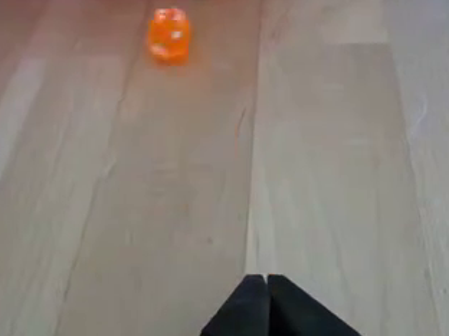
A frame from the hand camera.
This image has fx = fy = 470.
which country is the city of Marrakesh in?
Morocco
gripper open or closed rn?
Looks closed, tips together
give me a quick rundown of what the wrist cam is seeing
A light wooden surface made of planks with visible seams and grain fills the view. A small, shiny orange object with pale spots, possibly a die, sits near the top left. The black tip of the gripper pokes in at the bottom.
How far off is the tiny orange die seen at (170, 35) from whoever took this picture? Roughly is fine.
Somewhere near 18 centimeters.
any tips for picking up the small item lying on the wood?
Come straight down over it and pinch it gently from opposite sides so it doesn't slip or roll.
